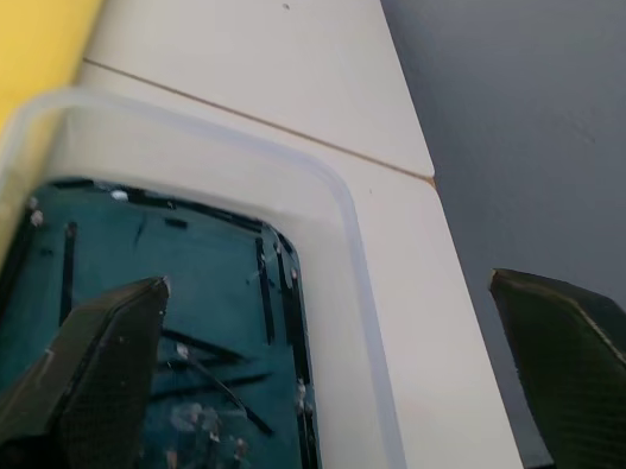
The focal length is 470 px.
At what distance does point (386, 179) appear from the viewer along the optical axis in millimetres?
359

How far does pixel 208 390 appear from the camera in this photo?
18.2 centimetres

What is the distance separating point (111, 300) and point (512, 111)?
0.432m

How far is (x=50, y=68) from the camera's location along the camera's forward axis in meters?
0.236

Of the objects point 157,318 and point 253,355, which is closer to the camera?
point 157,318

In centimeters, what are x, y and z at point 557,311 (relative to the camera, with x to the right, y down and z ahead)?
(4.1, 1.3, 8.0)

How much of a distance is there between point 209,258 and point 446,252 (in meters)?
0.193

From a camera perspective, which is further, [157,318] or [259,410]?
[259,410]

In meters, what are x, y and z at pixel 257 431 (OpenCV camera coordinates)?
(-0.023, 0.079, 0.183)

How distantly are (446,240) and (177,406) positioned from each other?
0.244m

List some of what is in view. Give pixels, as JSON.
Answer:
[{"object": "tray", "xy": [349, 312]}]

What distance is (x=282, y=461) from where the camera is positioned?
0.182 meters

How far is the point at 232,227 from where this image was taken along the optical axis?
0.232m

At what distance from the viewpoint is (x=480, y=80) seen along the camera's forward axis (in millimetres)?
469

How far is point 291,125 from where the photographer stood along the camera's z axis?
1.104 feet

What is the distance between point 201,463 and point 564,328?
0.139 meters

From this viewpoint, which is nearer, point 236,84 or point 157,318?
point 157,318

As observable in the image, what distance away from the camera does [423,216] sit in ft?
1.167
